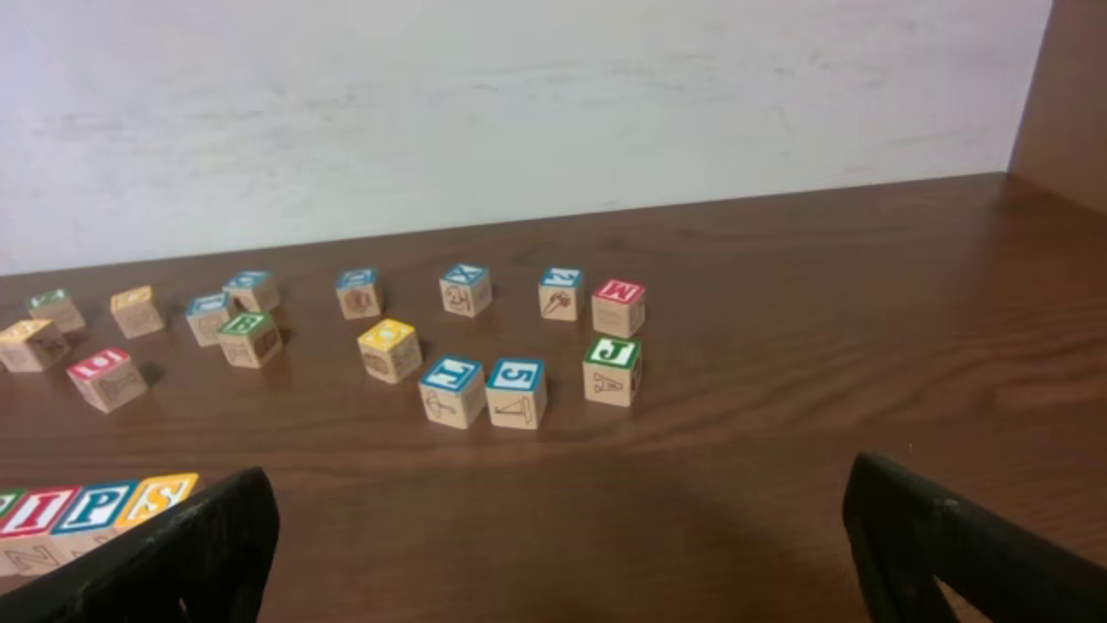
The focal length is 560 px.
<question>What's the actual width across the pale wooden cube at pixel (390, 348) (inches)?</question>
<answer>1.6</answer>
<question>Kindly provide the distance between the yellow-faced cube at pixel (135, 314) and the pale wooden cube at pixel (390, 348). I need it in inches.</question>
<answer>10.0</answer>
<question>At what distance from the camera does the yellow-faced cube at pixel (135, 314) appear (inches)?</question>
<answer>18.3</answer>
